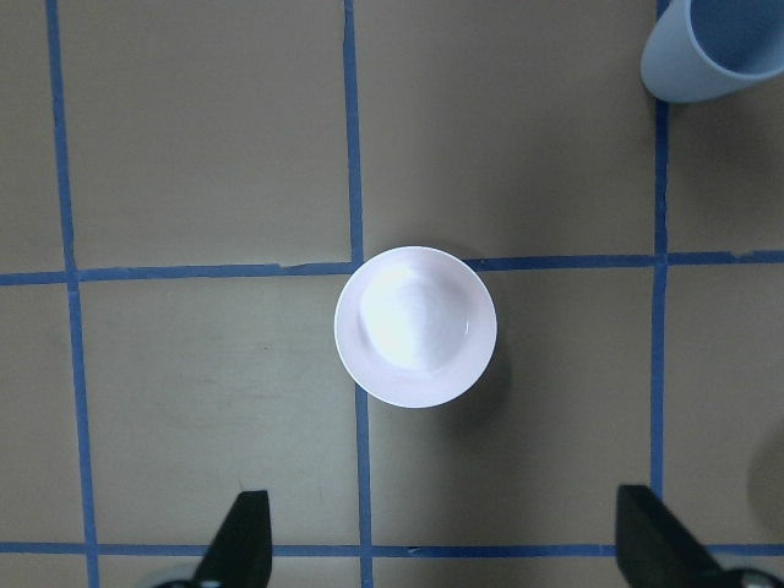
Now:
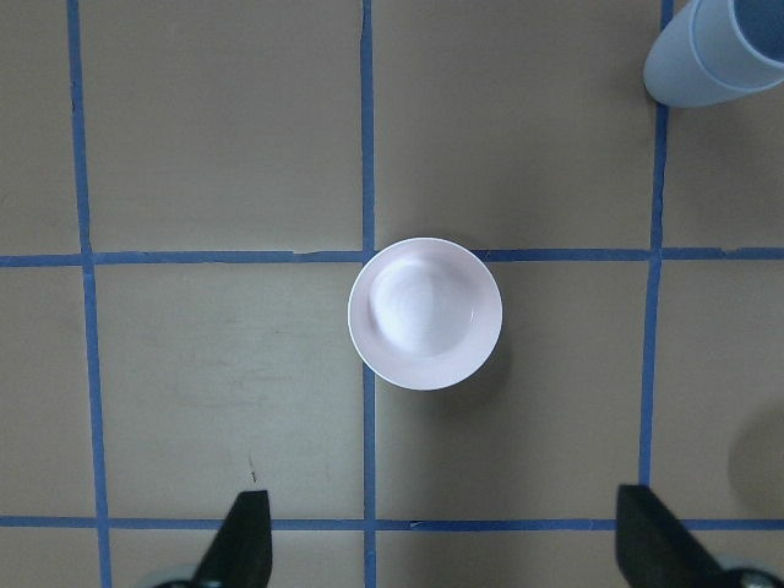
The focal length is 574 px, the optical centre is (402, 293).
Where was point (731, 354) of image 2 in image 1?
[747, 365]
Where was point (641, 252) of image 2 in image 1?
[645, 258]
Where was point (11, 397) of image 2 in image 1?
out of view
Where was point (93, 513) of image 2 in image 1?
[82, 539]
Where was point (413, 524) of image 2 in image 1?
[412, 551]
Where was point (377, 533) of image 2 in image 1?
[374, 560]
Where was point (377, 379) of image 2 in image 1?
[369, 396]
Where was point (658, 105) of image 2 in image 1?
[657, 102]
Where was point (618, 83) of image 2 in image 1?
[615, 81]
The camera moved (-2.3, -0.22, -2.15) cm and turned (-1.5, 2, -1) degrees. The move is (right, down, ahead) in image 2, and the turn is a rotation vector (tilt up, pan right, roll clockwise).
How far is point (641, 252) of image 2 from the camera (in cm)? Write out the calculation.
Match in image 1: (645, 258)
Lens distortion: small
Without the rotation = (645, 258) rotated by (1.5, -2, 1) degrees = (623, 248)
Shift in x = 623 - 641 = -18 px
Pixels from centre = 623 - 402 = 221 px
Depth = (focal length * move right - pixels from centre * move ahead) / shift = (574 * (-2.3) - 221 * (-2.15)) / (-18) = (-1320.2 - (-475.15)) / (-18) = -845.05 / (-18) = 46.9 cm
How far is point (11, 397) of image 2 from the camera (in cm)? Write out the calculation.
Match in image 1: out of view, so can't triangulate
Estimated depth ≈ 50.0 cm
